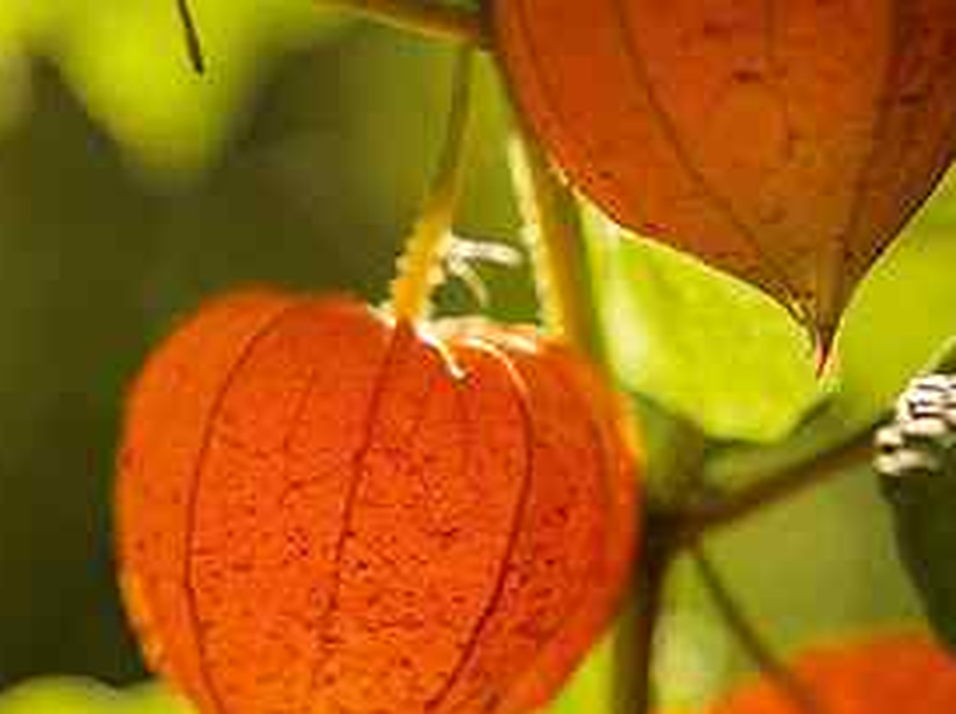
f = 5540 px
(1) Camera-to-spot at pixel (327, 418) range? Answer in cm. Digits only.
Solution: 44.4
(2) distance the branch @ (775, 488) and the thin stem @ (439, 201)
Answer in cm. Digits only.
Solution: 4.7
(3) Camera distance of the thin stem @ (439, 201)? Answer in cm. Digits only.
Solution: 47.2
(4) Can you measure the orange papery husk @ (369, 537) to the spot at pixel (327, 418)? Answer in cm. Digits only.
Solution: 1.0
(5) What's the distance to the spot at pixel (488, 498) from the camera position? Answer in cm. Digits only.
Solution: 44.2
